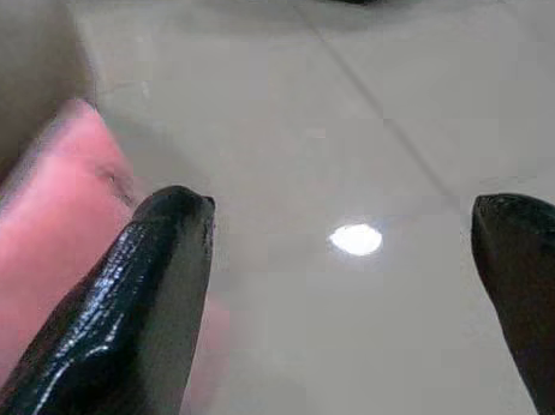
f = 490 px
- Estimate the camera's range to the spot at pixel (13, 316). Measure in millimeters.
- It's 365 mm away.
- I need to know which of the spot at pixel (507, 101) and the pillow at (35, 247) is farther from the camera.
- The spot at pixel (507, 101).
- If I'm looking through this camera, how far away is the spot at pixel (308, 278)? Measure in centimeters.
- The camera is 72.5 cm from the spot at pixel (308, 278).
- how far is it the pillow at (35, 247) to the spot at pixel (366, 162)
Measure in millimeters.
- They're about 591 mm apart.
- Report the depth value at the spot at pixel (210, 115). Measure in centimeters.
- 93.0 cm.
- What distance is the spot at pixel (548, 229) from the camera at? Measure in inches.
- 2.9 in from the camera.
